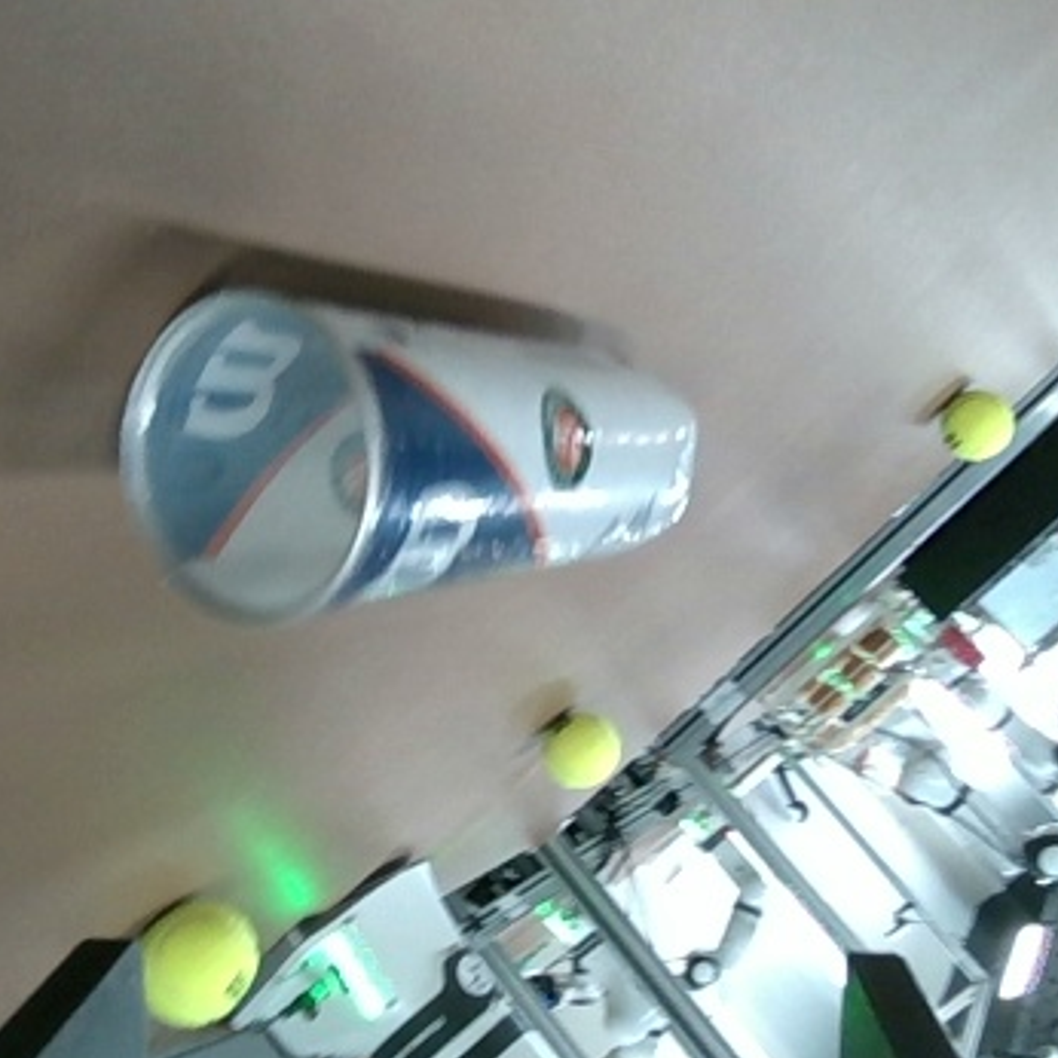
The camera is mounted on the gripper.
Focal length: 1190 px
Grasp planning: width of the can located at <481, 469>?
2.9 inches.

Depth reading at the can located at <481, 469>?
12.3 inches.

